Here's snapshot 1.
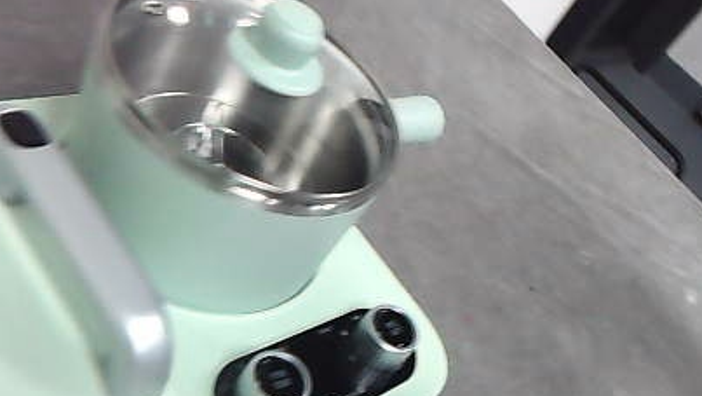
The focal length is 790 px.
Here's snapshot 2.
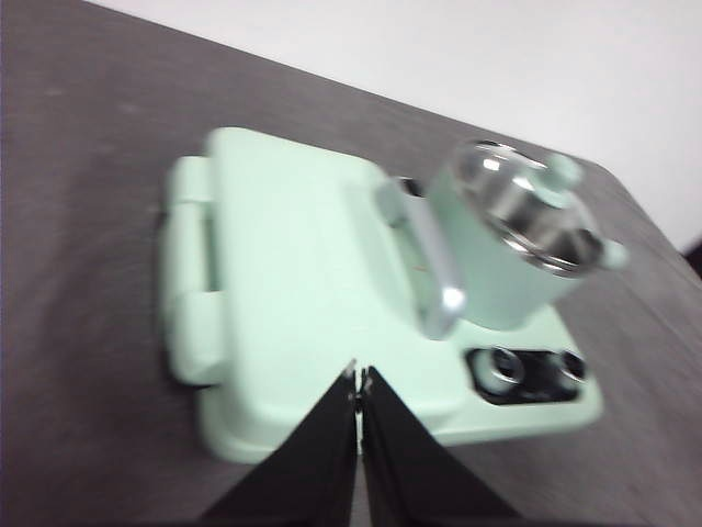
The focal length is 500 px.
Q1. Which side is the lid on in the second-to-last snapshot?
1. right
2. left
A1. 2

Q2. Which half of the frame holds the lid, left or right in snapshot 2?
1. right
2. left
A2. 1

